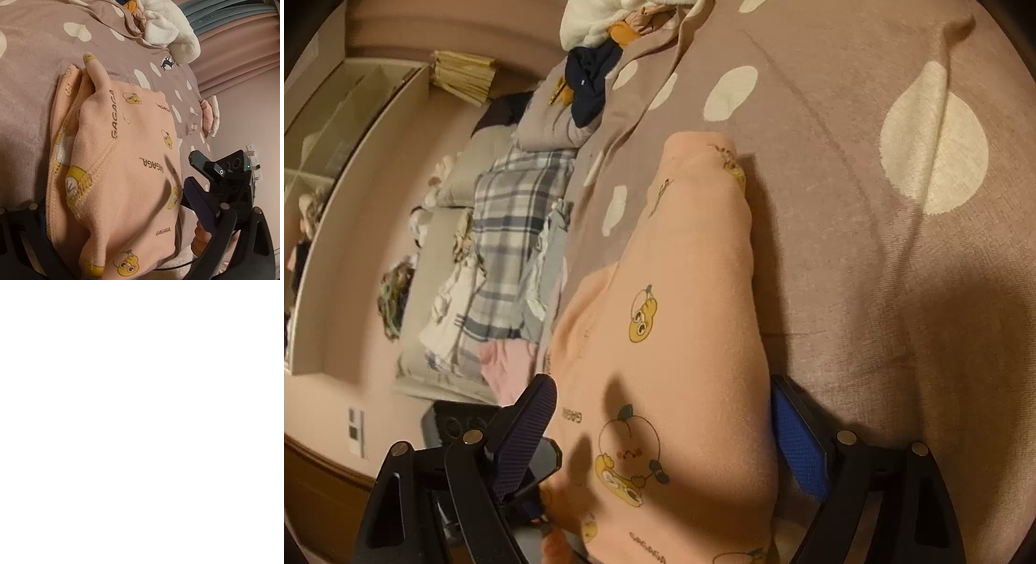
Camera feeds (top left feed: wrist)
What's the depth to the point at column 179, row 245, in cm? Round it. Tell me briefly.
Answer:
That's 18 centimeters.
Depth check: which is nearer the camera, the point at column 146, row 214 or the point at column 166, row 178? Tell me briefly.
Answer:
The point at column 146, row 214.
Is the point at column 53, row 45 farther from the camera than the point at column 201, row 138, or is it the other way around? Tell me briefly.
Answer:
Farther: the point at column 201, row 138
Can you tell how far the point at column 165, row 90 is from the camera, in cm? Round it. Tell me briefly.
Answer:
That's 42 centimeters.
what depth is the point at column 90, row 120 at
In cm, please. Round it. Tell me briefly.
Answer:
Its depth is about 8 centimeters.
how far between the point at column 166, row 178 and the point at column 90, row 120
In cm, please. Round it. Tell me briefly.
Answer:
Estimated: 9 centimeters.
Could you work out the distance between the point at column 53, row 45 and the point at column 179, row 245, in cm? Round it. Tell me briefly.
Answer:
Roughly 36 centimeters in a straight line.
